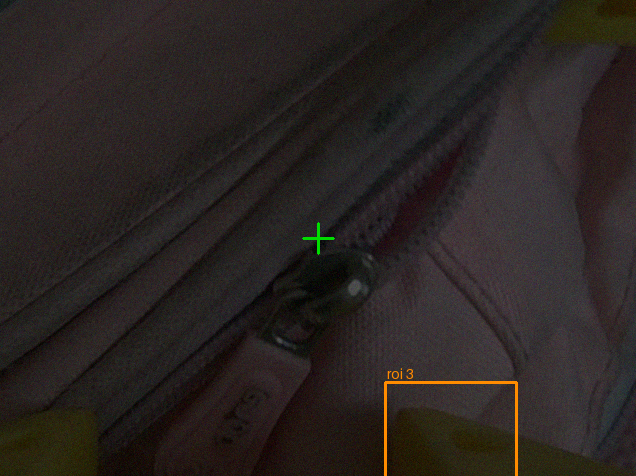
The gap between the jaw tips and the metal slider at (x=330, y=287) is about 28 millimeters.
